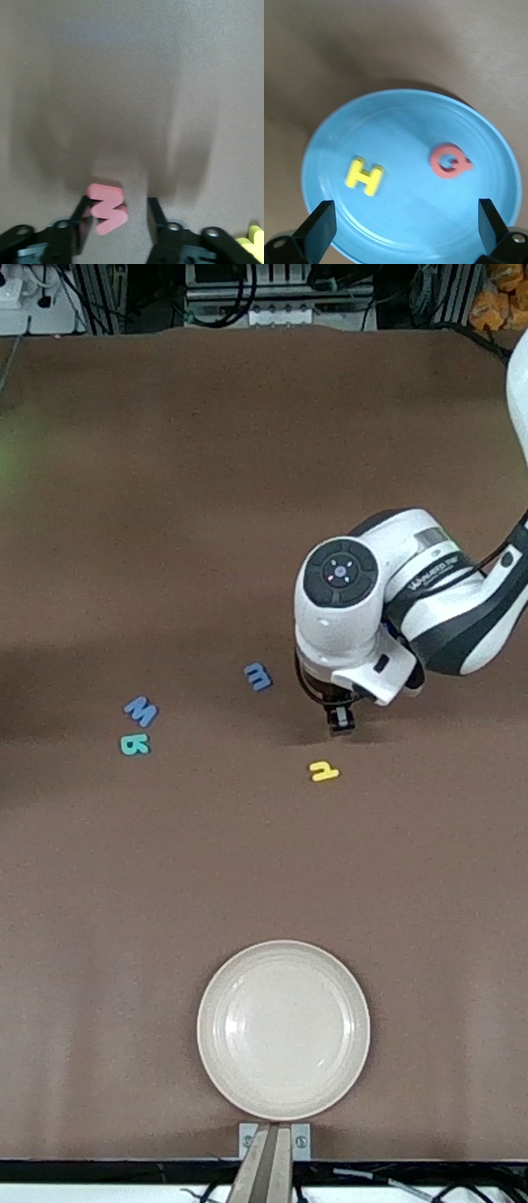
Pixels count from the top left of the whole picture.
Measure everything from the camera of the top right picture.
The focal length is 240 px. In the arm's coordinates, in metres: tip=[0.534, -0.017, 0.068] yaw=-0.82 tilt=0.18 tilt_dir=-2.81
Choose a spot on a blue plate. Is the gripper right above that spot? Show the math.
Blue plate: at (410, 227)
Going straight down, the gripper lands at: (416, 157)
Error right in the image ≈ -0.009 m
Error up in the image ≈ -0.080 m
Image right, in the arm's axes = (cos(yaw), sin(yaw)) = (cos(-0.82), sin(-0.82)) = (0.682, -0.731)
Image up, in the arm's axes = (-sin(yaw), cos(yaw)) = (0.731, 0.682)
Move = error right × image right + error up × image up = -0.009 × (0.682, -0.731) + (-0.080) × (0.731, 0.682) = (-0.065, -0.048) m
Goal = tip + move = (0.534, -0.017) + (-0.065, -0.048) = (0.469, -0.065) m
Length of the move = √((-0.065)² + (-0.048)²) = 0.081 m
Lined up (within 0.02 m)? 0.081 ≥ 0.02, so no
